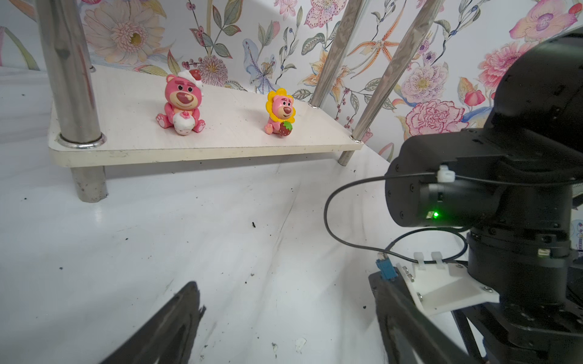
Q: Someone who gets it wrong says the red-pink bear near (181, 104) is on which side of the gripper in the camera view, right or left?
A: right
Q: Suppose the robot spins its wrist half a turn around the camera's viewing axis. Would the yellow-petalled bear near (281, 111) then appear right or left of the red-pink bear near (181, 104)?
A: left
